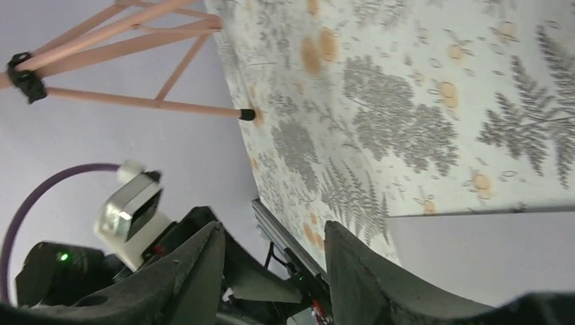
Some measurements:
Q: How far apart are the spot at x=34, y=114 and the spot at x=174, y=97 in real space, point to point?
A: about 0.254 meters
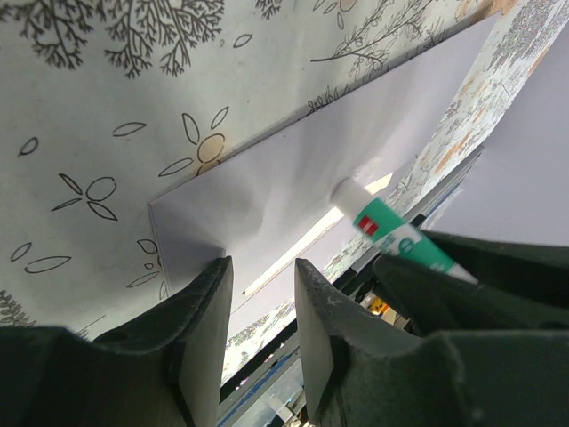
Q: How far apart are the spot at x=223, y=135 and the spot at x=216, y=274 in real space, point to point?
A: about 0.044 meters
